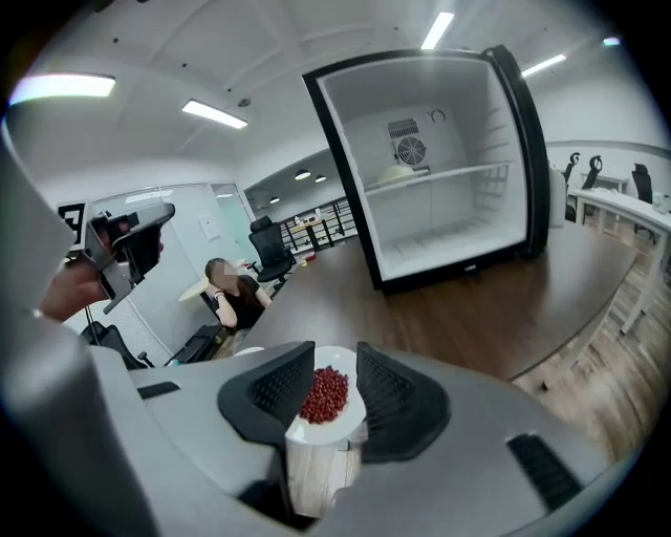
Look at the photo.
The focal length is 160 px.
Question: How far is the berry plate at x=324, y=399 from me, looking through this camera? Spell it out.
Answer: eighteen centimetres

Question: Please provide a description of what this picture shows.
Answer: A wide-angle view from a gripper shows a white dish of small red items between its black jaws, with an open, nearly empty refrigerator on a wooden table, a seated person and a hand holding a device in a bright office.

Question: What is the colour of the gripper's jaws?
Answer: The jaws are black.

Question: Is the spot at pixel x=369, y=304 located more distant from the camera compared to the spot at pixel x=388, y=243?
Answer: no

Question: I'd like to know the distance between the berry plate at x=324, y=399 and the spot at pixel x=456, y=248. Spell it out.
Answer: forty centimetres

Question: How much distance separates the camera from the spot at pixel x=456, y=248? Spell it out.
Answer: thirty-two centimetres

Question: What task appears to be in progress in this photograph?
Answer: A gripper appears to be handling a white dish of small red items near an open refrigerator.

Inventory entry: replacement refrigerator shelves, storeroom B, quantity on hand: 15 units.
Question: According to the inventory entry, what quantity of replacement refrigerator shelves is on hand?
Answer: 15 units

